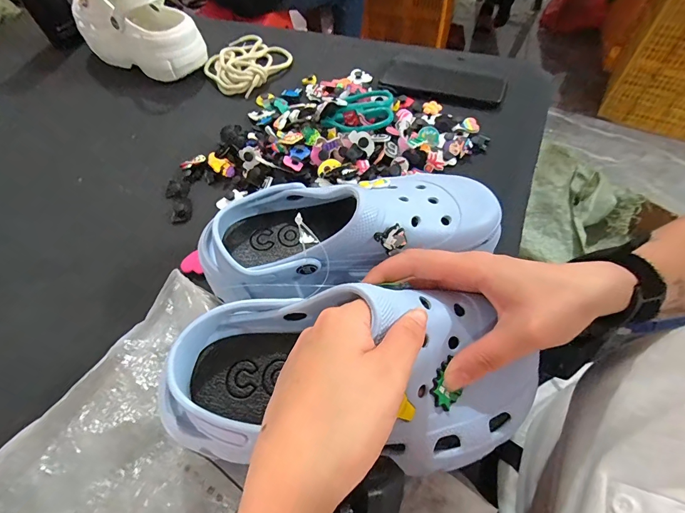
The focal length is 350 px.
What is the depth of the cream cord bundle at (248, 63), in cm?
54.1
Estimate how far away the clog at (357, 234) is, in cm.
30.2
